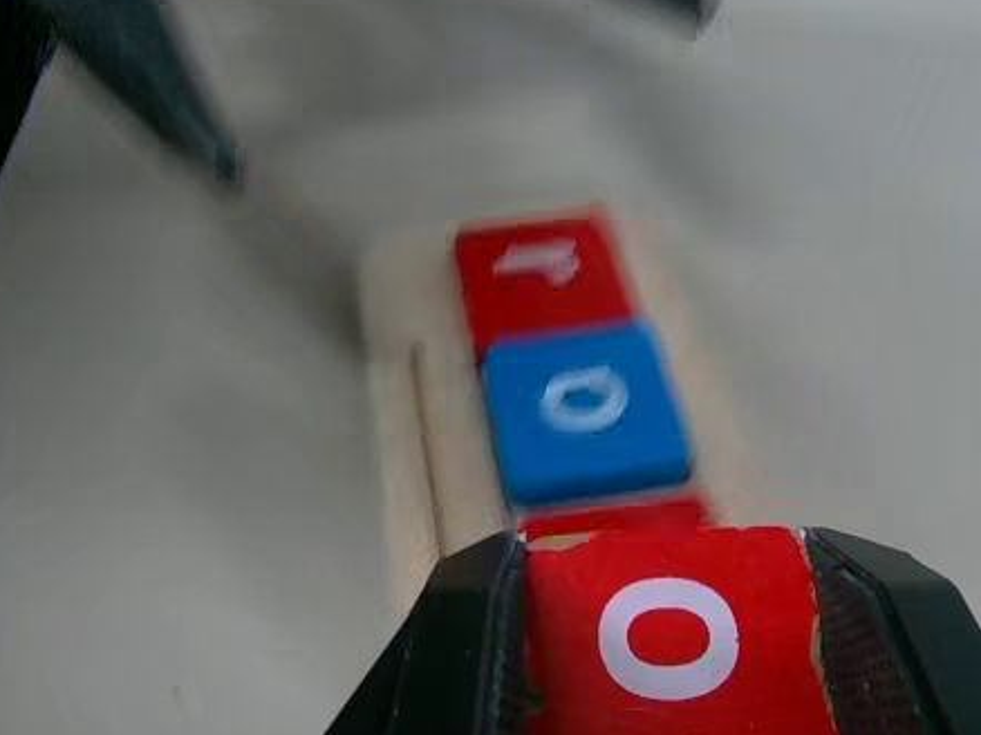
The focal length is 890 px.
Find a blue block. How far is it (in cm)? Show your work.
Position in the image: (585, 424)
Edges: (491, 430), (675, 400)
Size in pixels = sqrt((675 - 491)^2 + (430 - 400)^2) = 186 px
Real size: about 3.0 cm
Depth = focal length * real size / size in pixels = 890 * 3.0 / 186 = 14.4 cm
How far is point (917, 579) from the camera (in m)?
0.080
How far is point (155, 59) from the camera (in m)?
0.103
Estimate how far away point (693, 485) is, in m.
0.140
